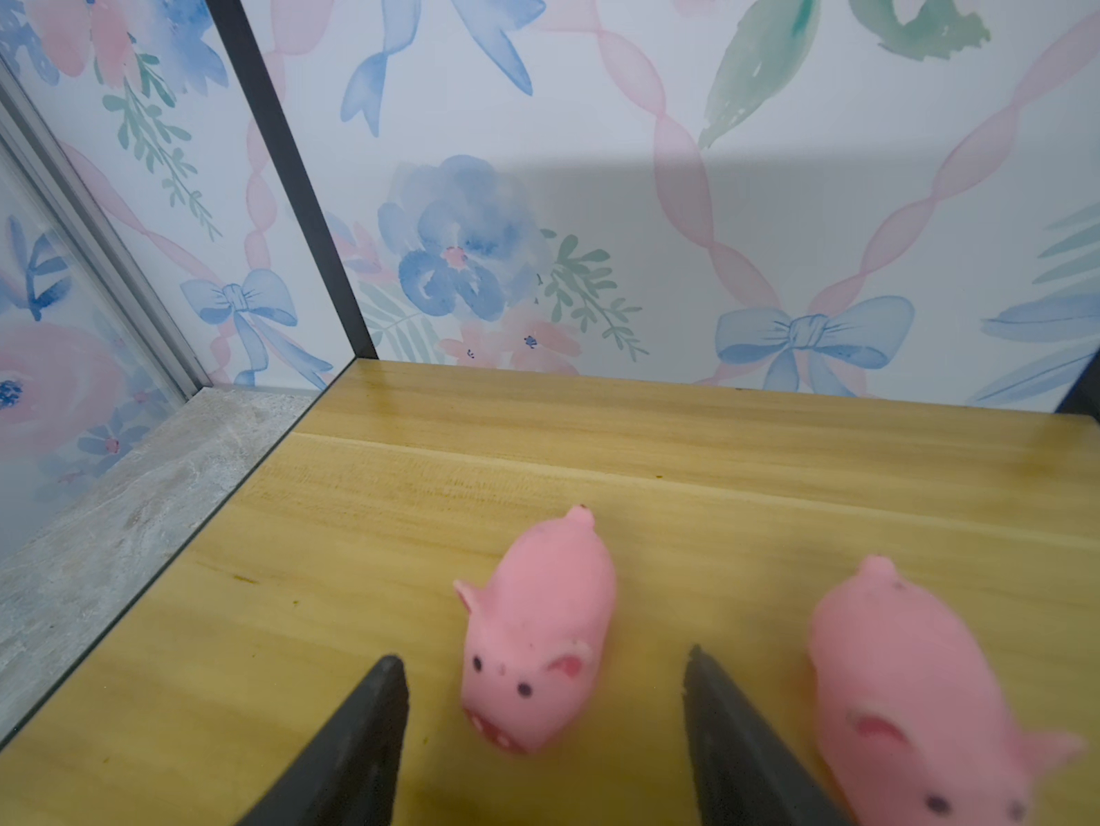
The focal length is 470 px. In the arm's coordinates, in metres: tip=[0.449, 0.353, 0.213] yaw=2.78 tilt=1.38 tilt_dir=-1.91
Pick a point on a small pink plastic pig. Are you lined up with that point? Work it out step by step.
Small pink plastic pig: pixel (932, 757)
Spot straight below the gripper: (538, 680)
Gap right in the image ≈ 0.065 m
Gap up in the image ≈ -0.017 m
Image right, in the arm's axes = (cos(yaw), sin(yaw)) = (cos(2.78), sin(2.78)) = (-0.935, 0.354)
Image up, in the arm's axes = (-sin(yaw), cos(yaw)) = (-0.354, -0.935)
Move = gap right · image right + gap up · image up = 0.065 · (-0.935, 0.354) + (-0.017) · (-0.354, -0.935) = (-0.055, 0.039) m
Target = tip + move = (0.449, 0.353) + (-0.055, 0.039) = (0.394, 0.392) m
Distance to move = √((-0.055)² + 0.039²) = 0.067 m
Lined up (within 0.02 m)? 0.067 ≥ 0.02, so no
